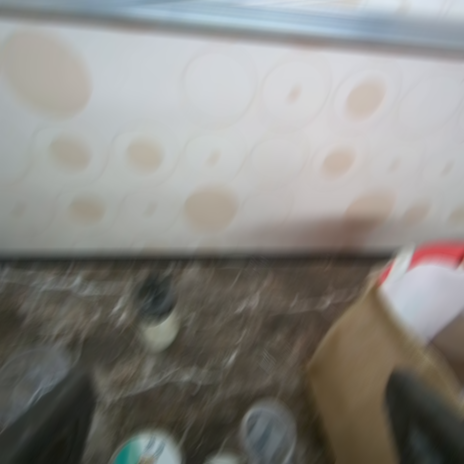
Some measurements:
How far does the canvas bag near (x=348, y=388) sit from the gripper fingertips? 13.3 inches
